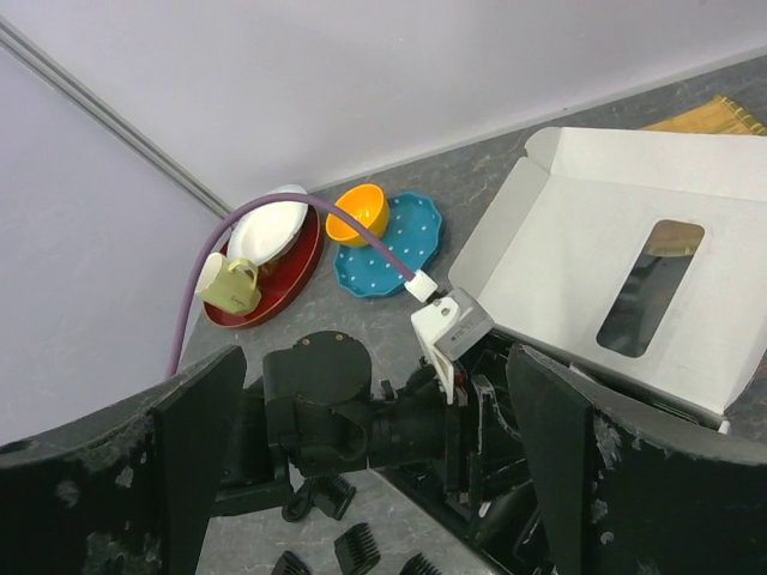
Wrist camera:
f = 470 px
What distance is the white box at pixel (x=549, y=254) from the robot's fingertips?
1) 0.107 metres
2) 0.213 metres
3) 0.845 metres
4) 0.425 metres
4

